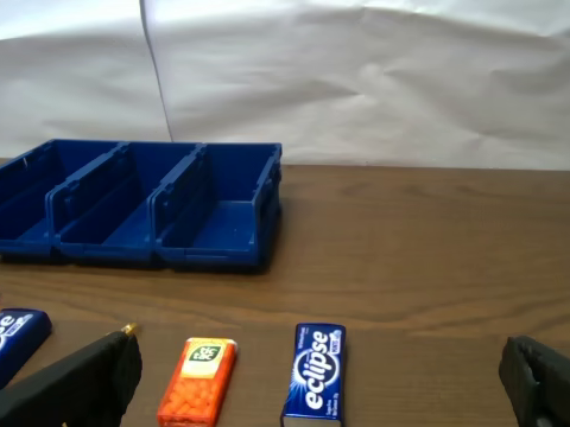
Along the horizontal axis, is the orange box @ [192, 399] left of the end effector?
Yep.
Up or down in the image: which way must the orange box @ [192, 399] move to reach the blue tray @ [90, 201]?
Up.
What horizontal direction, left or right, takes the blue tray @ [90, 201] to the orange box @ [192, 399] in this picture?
Right.
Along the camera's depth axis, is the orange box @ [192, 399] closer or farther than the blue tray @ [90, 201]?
Closer.
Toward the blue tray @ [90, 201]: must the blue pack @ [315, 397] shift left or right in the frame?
Left.
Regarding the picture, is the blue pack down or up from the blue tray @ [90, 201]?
Down.
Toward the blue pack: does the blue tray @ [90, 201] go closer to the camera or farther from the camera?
Closer.
